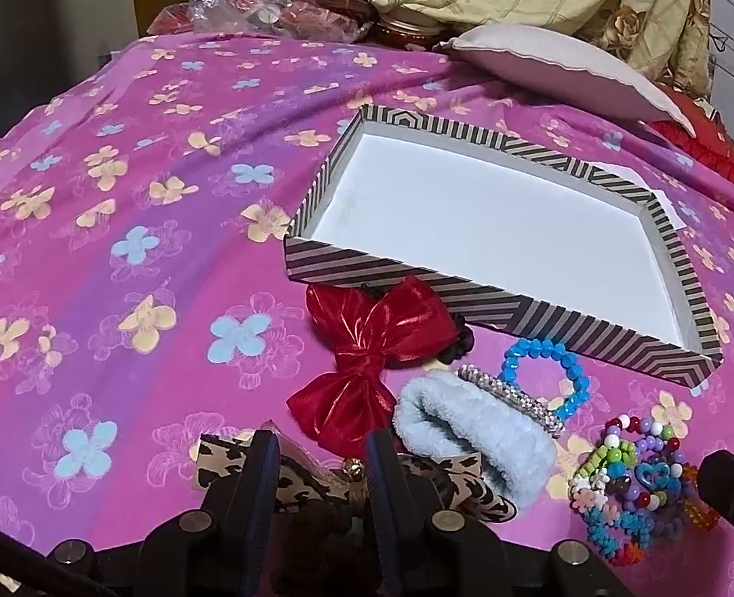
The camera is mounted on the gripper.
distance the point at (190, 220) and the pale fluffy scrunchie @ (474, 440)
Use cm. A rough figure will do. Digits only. 26
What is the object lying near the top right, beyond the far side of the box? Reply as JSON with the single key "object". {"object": "pillow"}
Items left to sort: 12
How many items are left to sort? 12 items
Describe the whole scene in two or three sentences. A shallow box with a striped rim and a white inside sits empty on a pink and purple flowered bed cover. In front of it are hair accessories and jewelry, including a shiny red bow, a pale fluffy band, a leopard-print bow and colorful beaded bracelets. Dark gripper fingers reach in from the bottom, and a pillow lies at the back.
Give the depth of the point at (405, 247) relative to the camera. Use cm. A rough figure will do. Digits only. 30
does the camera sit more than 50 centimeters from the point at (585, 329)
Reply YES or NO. NO
